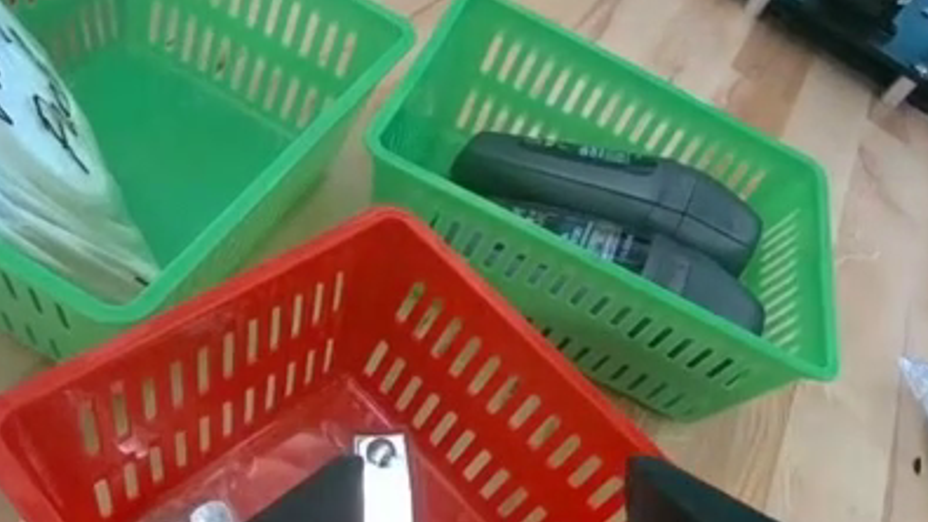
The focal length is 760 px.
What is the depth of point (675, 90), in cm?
28.3
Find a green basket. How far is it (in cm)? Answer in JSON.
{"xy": [513, 76], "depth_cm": 29.0}
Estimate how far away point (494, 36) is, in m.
0.282
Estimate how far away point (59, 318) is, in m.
0.171
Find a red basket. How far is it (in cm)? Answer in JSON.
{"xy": [355, 335], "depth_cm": 21.8}
